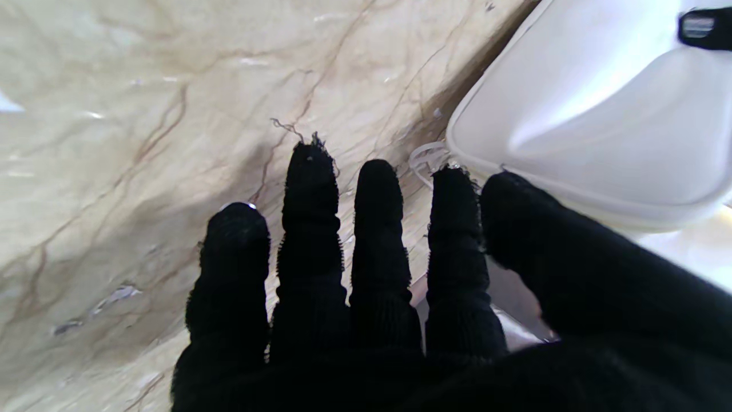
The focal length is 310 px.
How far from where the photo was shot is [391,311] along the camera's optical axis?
97mm

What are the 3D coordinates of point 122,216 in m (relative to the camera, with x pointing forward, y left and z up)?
(0.103, 0.081, -0.004)

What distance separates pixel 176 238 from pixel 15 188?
0.170 ft

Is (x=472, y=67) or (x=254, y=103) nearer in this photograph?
(x=254, y=103)

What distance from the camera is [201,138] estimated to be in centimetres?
10.6

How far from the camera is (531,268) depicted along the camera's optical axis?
0.221 ft

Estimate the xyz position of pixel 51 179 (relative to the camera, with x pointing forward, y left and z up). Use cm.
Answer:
(8.3, 8.5, 0.7)

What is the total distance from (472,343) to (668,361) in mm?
49

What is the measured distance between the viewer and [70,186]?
0.284ft

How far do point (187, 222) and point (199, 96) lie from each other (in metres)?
0.052

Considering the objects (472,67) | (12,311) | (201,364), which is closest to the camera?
(201,364)

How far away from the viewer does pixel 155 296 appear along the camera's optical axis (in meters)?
0.136

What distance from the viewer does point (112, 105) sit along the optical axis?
0.269 feet

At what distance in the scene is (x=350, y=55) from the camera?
0.127m

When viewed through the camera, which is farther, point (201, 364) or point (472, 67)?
point (472, 67)

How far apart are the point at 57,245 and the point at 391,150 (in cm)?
15.9

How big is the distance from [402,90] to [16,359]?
19.4 cm

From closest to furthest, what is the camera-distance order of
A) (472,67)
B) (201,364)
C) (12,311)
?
1. (201,364)
2. (12,311)
3. (472,67)

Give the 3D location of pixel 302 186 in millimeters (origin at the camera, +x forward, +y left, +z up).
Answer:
(101, 20, 6)

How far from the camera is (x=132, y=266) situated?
0.119 metres

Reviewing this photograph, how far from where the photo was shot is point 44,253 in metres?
0.093

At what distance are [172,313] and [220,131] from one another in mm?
100

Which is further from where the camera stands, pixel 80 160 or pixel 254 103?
pixel 254 103
